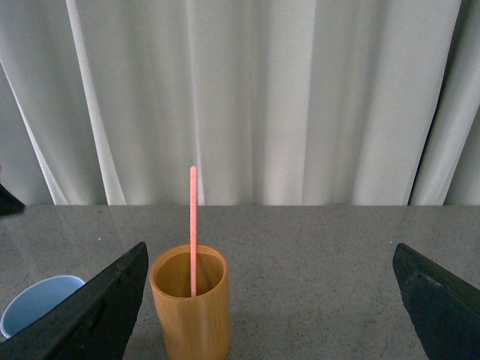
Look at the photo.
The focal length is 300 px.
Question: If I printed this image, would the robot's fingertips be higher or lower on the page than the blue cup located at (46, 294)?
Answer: The robot's fingertips are higher in the image.

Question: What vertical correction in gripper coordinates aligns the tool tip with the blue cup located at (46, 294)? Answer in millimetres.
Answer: The gripper should go 203 mm down.

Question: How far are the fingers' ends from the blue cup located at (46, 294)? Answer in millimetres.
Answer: I'd put it at 337 mm.

